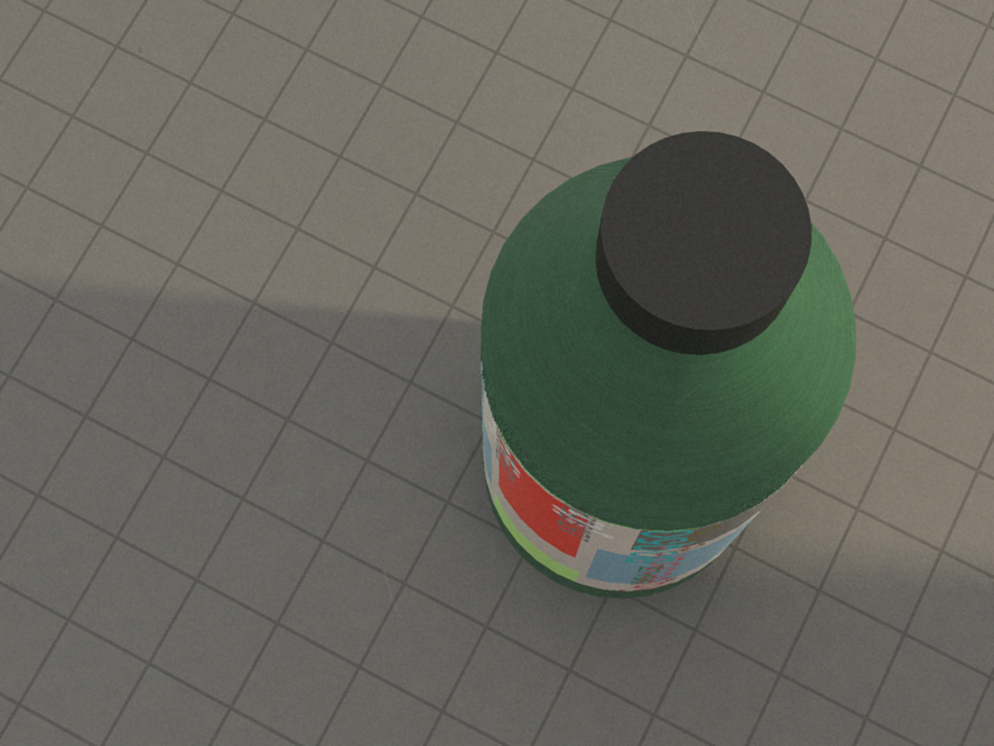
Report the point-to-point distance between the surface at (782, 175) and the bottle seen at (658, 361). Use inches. about 1.4 inches
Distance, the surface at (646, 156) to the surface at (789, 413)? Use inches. about 2.1 inches
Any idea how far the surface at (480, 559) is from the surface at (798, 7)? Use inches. about 6.6 inches
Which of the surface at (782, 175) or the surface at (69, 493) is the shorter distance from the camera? the surface at (782, 175)
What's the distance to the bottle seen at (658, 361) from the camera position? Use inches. about 9.6 inches
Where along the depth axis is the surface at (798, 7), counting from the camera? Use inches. about 16.5 inches
